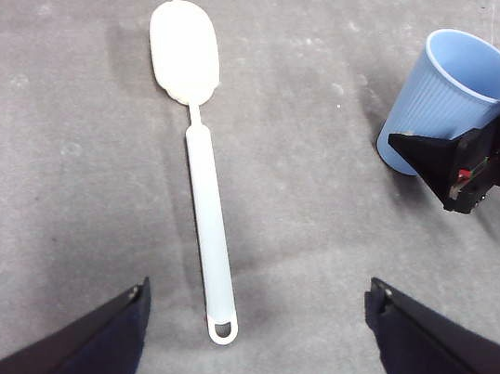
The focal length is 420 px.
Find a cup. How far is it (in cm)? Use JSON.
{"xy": [453, 105], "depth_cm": 30.0}
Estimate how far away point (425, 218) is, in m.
0.38
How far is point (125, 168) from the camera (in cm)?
31.7
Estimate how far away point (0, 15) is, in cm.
35.1
